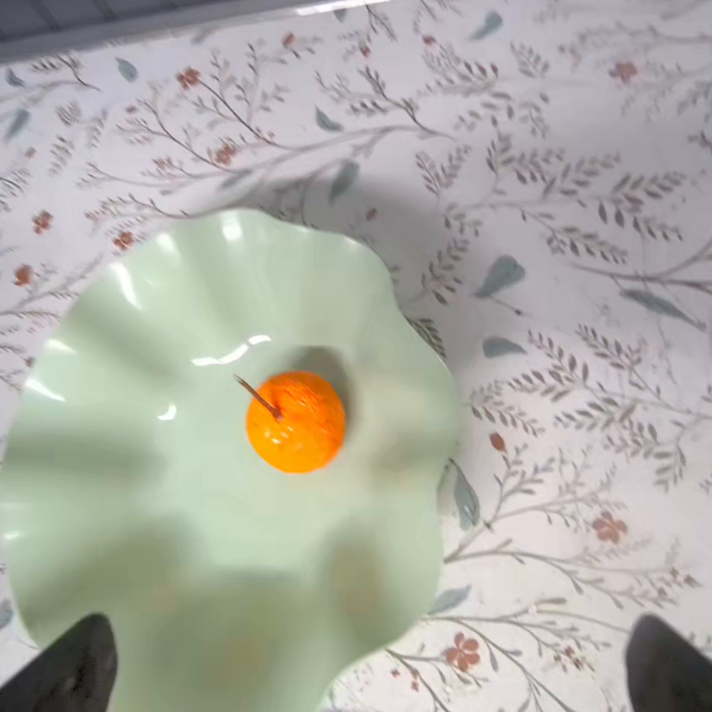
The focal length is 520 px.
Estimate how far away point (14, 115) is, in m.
0.414
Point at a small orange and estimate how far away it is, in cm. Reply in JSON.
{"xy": [299, 440], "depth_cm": 25.3}
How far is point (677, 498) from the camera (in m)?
0.247
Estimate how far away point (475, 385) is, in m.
0.281
